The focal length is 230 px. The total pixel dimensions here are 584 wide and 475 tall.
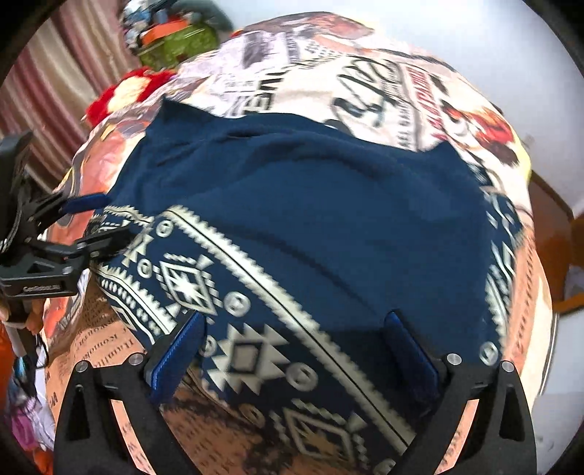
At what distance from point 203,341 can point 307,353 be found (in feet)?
0.174

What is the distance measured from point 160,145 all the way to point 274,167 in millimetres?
174

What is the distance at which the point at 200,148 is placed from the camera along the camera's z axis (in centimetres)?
19.6

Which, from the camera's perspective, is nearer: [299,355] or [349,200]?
[299,355]

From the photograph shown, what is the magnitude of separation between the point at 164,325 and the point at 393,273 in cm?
13.5

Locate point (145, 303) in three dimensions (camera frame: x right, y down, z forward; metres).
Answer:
(-0.092, 0.035, 0.113)

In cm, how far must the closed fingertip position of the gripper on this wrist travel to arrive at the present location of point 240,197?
7.7

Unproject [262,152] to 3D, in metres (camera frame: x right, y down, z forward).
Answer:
(-0.024, -0.071, 0.158)

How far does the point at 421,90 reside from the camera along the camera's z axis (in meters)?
0.247

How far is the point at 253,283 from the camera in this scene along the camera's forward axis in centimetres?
11.1

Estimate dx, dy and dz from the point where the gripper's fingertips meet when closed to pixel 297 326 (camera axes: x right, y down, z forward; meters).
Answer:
(0.000, 0.000, -0.030)

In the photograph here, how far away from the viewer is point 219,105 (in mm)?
314

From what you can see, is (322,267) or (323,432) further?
(322,267)

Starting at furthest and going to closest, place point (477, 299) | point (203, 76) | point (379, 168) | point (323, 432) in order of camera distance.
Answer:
1. point (203, 76)
2. point (379, 168)
3. point (477, 299)
4. point (323, 432)

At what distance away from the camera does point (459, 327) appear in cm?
9.7

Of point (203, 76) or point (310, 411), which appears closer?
point (310, 411)

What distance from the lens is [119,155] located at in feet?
0.921

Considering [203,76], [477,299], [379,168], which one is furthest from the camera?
[203,76]

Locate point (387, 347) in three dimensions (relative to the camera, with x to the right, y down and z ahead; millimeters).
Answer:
(45, 49, 95)

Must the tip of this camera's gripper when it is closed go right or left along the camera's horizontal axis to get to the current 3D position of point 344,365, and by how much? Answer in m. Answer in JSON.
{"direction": "right", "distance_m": 0.021}

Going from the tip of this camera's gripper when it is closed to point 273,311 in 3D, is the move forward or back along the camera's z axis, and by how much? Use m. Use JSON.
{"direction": "back", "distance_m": 0.026}

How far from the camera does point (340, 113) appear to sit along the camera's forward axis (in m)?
0.236

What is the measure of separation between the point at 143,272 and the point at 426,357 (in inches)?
6.28

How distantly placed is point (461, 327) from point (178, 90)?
0.572m

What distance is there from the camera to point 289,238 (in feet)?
0.407

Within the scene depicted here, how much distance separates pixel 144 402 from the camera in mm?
42
